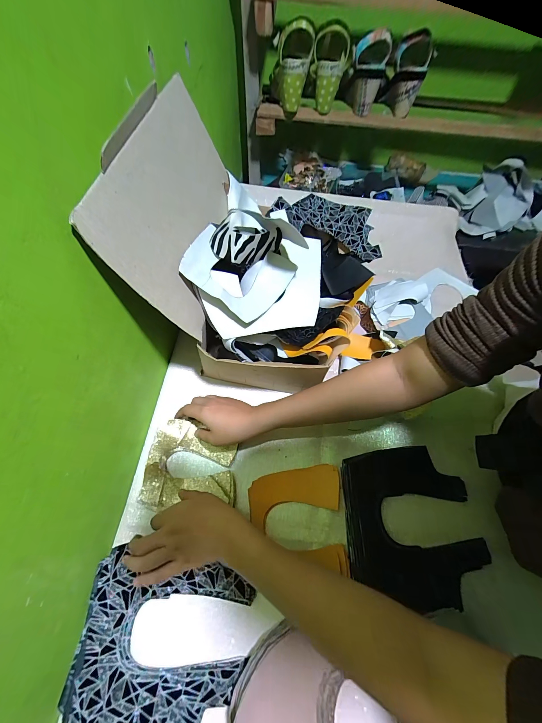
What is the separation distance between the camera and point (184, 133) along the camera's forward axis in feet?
1.254

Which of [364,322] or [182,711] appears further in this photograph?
[364,322]

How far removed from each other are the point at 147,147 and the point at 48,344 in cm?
26.3

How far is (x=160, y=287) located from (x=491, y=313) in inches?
13.49

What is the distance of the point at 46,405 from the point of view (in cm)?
22.6

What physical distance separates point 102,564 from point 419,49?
1083mm

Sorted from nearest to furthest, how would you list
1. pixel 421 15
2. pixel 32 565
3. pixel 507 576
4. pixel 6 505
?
pixel 6 505 → pixel 32 565 → pixel 507 576 → pixel 421 15

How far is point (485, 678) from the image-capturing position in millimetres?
191

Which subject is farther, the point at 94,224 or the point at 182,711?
the point at 182,711

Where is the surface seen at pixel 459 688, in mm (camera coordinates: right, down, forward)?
(133, 231, 192)

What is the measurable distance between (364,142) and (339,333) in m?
0.876

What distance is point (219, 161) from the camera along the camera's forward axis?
17.35 inches

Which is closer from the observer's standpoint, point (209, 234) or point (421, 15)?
point (209, 234)

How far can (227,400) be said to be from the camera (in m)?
0.394

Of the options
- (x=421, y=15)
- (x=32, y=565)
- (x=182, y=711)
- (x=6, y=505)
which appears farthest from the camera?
(x=421, y=15)

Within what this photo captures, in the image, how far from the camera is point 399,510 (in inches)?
15.49

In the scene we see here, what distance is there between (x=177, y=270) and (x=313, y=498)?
0.367 m

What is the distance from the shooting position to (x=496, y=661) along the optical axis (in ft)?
0.644

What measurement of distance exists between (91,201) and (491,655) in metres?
0.489

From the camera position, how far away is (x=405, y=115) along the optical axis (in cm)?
66.7

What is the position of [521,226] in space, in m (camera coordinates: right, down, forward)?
(0.771, -0.414, 0.837)

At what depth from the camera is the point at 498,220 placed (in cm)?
81.1

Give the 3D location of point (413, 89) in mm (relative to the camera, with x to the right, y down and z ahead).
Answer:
(321, -610, 611)
